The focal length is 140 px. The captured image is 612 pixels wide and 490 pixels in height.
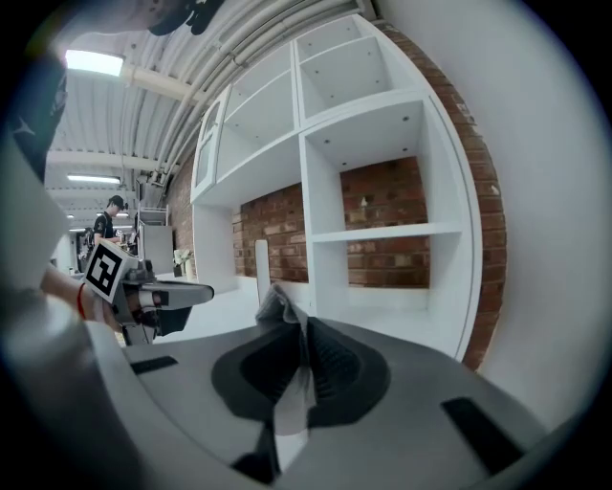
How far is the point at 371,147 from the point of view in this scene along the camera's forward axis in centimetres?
32.6

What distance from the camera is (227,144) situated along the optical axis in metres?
0.52

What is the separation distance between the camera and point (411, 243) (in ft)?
1.45

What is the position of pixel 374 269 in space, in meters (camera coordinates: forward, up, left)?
(0.514, -0.090, -0.251)

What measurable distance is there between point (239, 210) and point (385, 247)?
890 mm

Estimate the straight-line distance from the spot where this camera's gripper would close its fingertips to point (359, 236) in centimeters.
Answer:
17.3

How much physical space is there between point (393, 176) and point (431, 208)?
22.2cm

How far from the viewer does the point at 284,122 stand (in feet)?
1.82

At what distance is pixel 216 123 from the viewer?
48.9 cm

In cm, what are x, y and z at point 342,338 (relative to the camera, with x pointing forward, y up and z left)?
(7.3, -5.3, -2.0)

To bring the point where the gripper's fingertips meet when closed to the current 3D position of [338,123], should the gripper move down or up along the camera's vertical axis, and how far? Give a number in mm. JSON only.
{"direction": "up", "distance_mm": 308}

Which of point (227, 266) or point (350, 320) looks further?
point (227, 266)

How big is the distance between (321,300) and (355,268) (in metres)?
0.29

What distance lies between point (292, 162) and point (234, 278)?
74.4cm

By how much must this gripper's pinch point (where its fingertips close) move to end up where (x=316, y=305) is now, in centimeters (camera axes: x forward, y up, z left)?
(18.1, -7.3, -2.6)

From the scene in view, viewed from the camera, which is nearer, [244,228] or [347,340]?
[347,340]

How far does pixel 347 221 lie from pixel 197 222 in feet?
2.48

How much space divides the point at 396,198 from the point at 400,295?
33.2 cm

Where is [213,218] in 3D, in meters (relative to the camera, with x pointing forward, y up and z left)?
(0.739, 0.155, 0.543)

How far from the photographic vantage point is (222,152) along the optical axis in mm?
508

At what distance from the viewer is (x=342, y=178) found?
1.818 ft

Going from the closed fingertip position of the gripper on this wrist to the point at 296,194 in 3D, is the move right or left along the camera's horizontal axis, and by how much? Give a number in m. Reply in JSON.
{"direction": "left", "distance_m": 0.046}

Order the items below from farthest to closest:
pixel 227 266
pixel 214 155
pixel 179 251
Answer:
1. pixel 179 251
2. pixel 227 266
3. pixel 214 155

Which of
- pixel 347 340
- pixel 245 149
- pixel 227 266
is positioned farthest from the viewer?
pixel 227 266

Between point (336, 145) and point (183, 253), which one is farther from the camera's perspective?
point (183, 253)

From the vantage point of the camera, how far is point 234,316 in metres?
0.48

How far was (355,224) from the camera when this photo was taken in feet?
1.78
